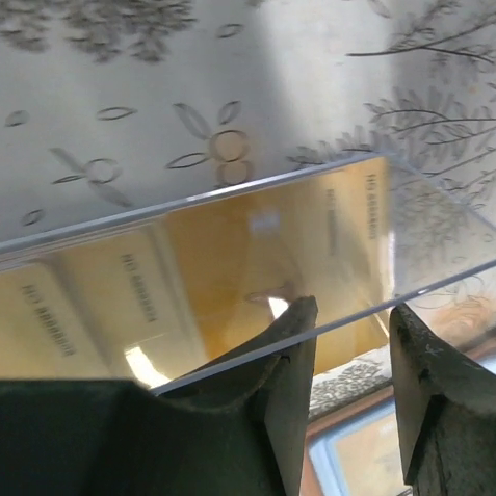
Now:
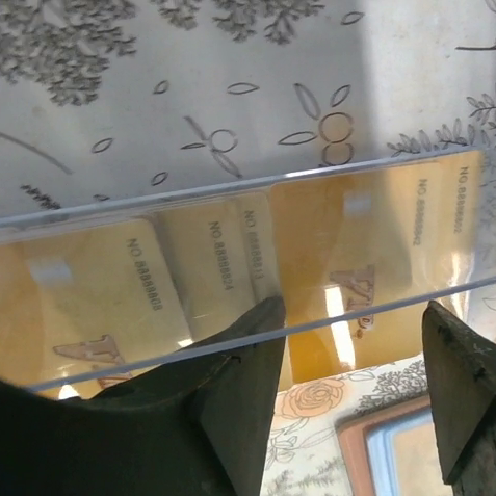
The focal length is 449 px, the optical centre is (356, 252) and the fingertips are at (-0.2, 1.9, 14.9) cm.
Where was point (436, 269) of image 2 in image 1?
[355, 278]
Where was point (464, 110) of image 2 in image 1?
[363, 117]
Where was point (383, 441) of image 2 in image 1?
[325, 448]
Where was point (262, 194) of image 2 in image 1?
[159, 223]
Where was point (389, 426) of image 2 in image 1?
[329, 434]
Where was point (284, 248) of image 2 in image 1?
[190, 275]
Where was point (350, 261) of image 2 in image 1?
[265, 280]
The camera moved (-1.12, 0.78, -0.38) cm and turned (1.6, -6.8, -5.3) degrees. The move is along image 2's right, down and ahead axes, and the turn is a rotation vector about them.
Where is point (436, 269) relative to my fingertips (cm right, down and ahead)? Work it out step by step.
In image 1: (355, 278)
Lens distortion: small
Corrected for the turn = (355, 278) rotated by (-1.6, 6.8, 5.3) degrees = (405, 293)
Parallax in x = 405 − 436 = -31 px
Pixels from centre = 405 − 356 = 49 px
Depth = (focal length × move right − pixels from centre × move ahead) ÷ parallax = (449 × (-1.12) − 49 × (-0.38)) ÷ (-31) = (-502.88 − (-18.62)) ÷ (-31) = -484.26 ÷ (-31) = 15.6 cm
Right of the camera = (x − centre x) × depth ÷ focal length = (436 − 356) × 15.6 ÷ 449 = 2.8 cm
Down from the camera = (y − centre y) × depth ÷ focal length = (269 − 252) × 15.6 ÷ 449 = 0.6 cm
Offset = (right, down, depth) − fingertips = (2.8, 0.6, 15.6) − (-0.2, 1.9, 14.9) = (3.0, -1.3, 0.7) cm
Would the fingertips close on that exact spot? maybe
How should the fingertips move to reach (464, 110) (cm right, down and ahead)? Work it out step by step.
In image 1: (363, 117)
Lens distortion: small
Corrected for the turn = (363, 117) rotated by (-1.6, 6.8, 5.3) degrees = (428, 133)
Parallax in x = 428 − 464 = -36 px
Pixels from centre = 428 − 356 = 72 px
Depth = (focal length × move right − pixels from centre × move ahead) ÷ parallax = (449 × (-1.12) − 72 × (-0.38)) ÷ (-36) = (-502.88 − (-27.36)) ÷ (-36) = -475.52 ÷ (-36) = 13.2 cm
Right of the camera = (x − centre x) × depth ÷ focal length = (464 − 356) × 13.2 ÷ 449 = 3.2 cm
Down from the camera = (y − centre y) × depth ÷ focal length = (110 − 252) × 13.2 ÷ 449 = -4.2 cm
Offset = (right, down, depth) − fingertips = (3.2, -4.2, 13.2) − (-0.2, 1.9, 14.9) = (3.4, -6.1, -1.7) cm
Would the fingertips close on that exact spot? no
